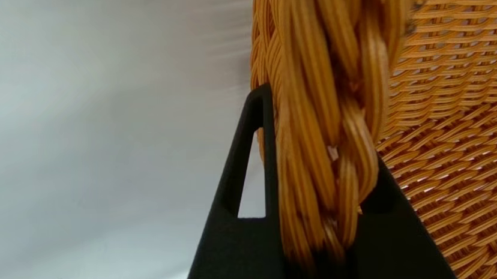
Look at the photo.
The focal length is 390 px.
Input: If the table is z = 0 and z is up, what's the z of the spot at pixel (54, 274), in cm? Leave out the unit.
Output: 0.0
